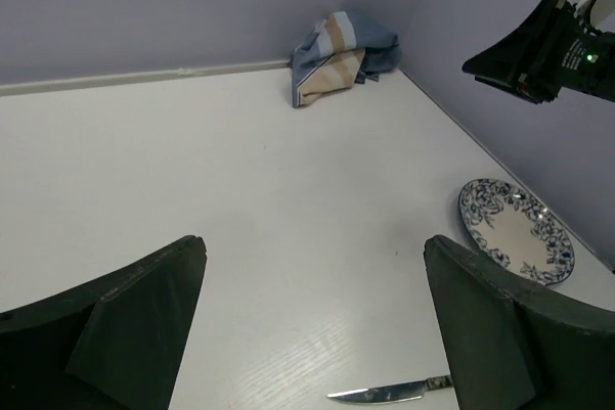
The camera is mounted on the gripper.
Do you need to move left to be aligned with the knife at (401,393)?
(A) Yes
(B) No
B
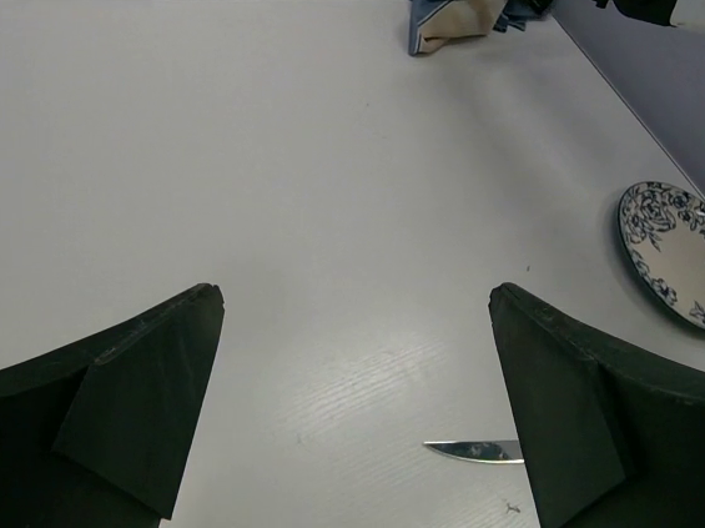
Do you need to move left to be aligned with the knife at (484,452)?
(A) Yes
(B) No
B
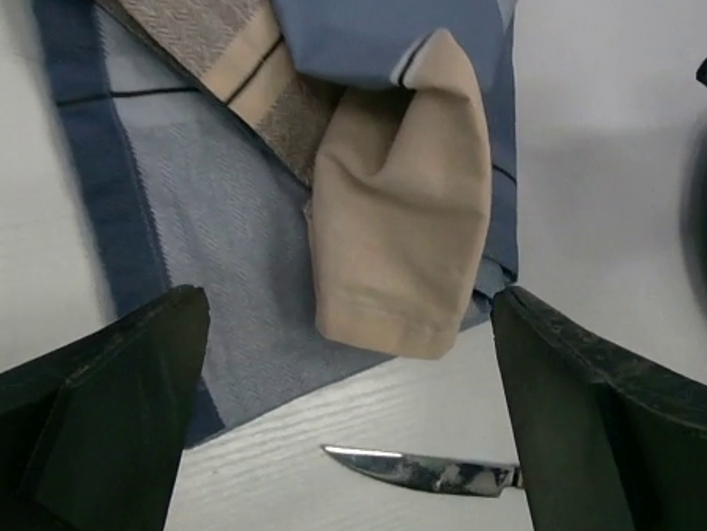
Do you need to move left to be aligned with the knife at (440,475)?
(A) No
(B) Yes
A
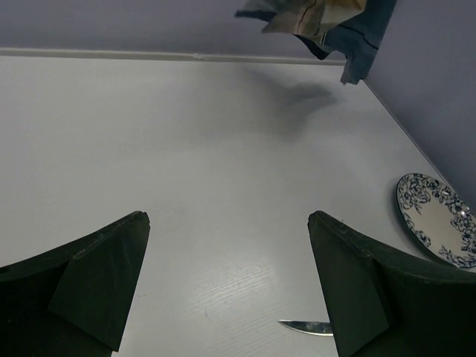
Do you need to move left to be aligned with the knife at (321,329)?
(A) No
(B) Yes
A
